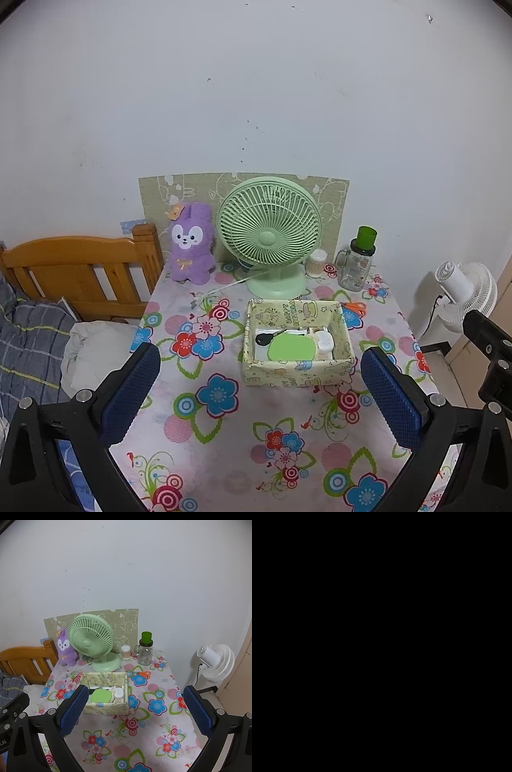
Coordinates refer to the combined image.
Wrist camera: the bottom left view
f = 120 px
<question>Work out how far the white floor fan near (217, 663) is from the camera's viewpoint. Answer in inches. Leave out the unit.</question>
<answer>24</answer>
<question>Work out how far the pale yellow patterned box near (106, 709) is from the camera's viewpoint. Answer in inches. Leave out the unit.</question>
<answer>15</answer>
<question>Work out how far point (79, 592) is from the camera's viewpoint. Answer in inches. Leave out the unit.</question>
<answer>22</answer>
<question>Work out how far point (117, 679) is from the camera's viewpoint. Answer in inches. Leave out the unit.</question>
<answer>20</answer>
